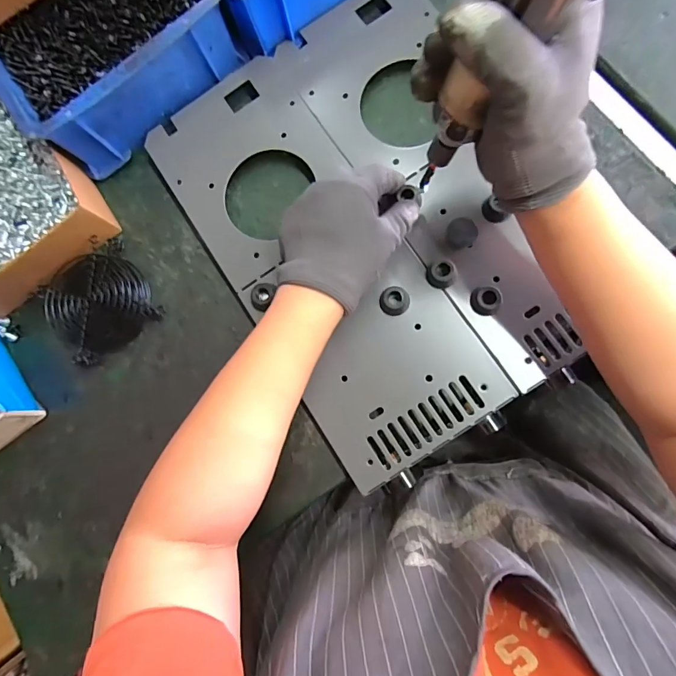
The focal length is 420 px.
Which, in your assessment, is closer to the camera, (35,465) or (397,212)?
(397,212)

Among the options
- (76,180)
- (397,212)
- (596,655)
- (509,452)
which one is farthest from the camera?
(509,452)

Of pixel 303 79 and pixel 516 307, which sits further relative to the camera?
pixel 303 79

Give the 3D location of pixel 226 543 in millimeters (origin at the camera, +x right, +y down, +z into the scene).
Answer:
(-76, 139, 286)

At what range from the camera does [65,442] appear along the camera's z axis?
404mm

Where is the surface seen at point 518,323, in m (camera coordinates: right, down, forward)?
(0.147, -0.012, 0.342)

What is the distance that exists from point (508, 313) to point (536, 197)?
0.13m

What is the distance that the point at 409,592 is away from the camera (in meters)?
0.26

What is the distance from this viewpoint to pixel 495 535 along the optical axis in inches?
12.93

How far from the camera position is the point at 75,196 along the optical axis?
14.57 inches

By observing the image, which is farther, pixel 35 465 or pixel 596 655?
pixel 35 465

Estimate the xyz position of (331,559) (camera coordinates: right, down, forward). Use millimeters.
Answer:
(-5, 179, 343)

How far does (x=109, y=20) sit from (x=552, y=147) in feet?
1.40

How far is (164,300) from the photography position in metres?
0.40

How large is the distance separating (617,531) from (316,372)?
0.787 ft

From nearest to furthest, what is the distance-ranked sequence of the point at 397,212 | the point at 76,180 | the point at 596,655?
the point at 596,655 → the point at 397,212 → the point at 76,180

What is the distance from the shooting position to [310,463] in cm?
36.4

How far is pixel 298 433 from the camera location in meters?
0.37

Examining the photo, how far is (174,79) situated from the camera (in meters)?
0.39

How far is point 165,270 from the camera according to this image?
40.4 centimetres

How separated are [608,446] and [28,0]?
70.7 centimetres

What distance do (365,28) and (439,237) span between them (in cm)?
21.8

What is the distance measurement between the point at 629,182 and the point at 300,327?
30.8 centimetres
